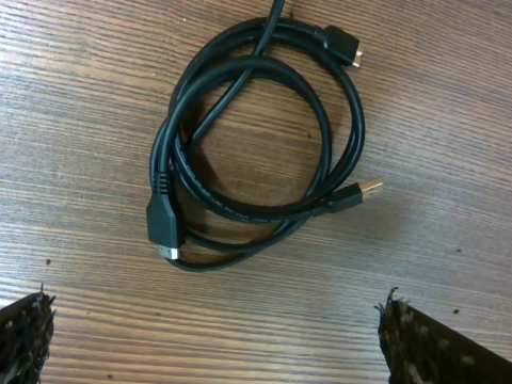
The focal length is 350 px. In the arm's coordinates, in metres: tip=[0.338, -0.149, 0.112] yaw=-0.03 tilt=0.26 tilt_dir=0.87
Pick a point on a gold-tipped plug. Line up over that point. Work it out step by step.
Gold-tipped plug: at (371, 187)
Where the gripper would land: (187, 197)
Offset right in the picture ~ 0.099 m
Offset up in the picture ~ 0.013 m
Picture right, in the arm's axes = (cos(yaw), sin(yaw)) = (cos(-0.03), sin(-0.03)) = (1.000, -0.030)
Picture up, in the arm's axes = (-sin(yaw), cos(yaw)) = (0.030, 1.000)
Move = offset right * picture right + offset up * picture up = 0.099 * (1.000, -0.030) + 0.013 * (0.030, 1.000) = (0.099, 0.010) m
New position = tip + move = (0.338, -0.149) + (0.099, 0.010) = (0.437, -0.139) m
Distance to move = sqrt(0.099**2 + 0.010**2) = 0.100 m
Lined up before moving (within 0.02 m)? 0.100 >= 0.02, so no
